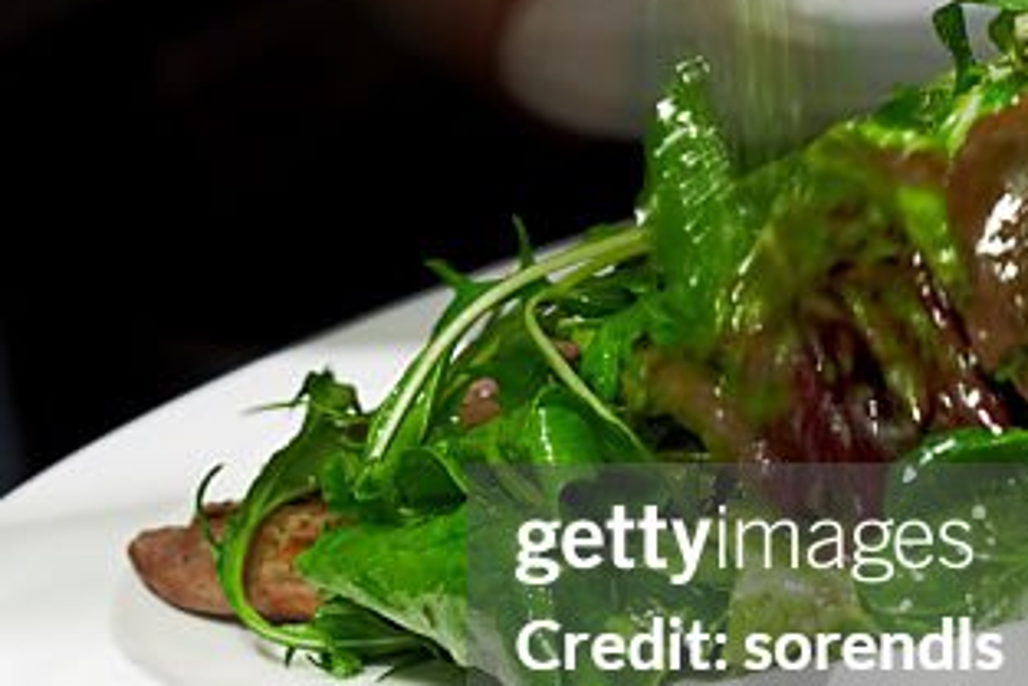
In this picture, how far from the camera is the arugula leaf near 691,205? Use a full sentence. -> Seen from the camera, the arugula leaf near 691,205 lies at a depth of 80.4 cm.
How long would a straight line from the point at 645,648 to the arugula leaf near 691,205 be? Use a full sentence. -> From the point at 645,648 to the arugula leaf near 691,205 it is 7.8 cm.
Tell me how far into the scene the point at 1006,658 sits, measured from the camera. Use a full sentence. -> From where the picture was taken, the point at 1006,658 is about 72.4 cm away.
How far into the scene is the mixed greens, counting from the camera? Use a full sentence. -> From the look of it, the mixed greens are 76.1 cm from the camera.
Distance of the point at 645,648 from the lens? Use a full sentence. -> In camera coordinates, the point at 645,648 has a depth of 75.3 cm.
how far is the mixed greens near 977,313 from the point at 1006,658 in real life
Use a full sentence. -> The direct distance between the point at 1006,658 and the mixed greens near 977,313 works out to 5.7 cm.
